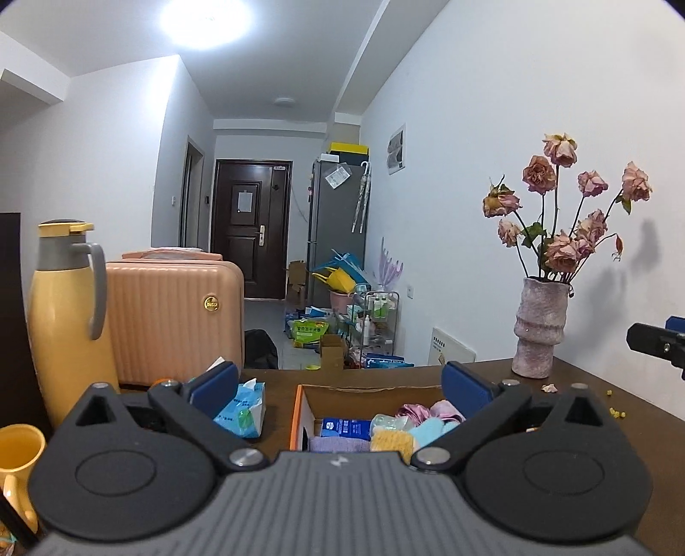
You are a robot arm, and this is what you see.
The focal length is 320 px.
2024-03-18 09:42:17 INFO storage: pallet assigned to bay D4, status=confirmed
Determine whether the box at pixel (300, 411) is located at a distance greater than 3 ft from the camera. no
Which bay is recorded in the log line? The recorded bay is D4.
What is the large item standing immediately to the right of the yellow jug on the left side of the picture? It is a pink hard-shell suitcase.
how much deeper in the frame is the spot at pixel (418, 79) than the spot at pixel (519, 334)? 3.8 ft
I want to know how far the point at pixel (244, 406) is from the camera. 1.4 ft
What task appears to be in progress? Possibly sorting or packing items in a box
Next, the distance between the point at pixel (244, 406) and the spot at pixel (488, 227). 3.9 ft
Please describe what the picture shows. The picture shows a robotic gripper in front of a brown table bearing an open box of assorted items and a vase of dried flowers, with a hallway and a dark door in the background.
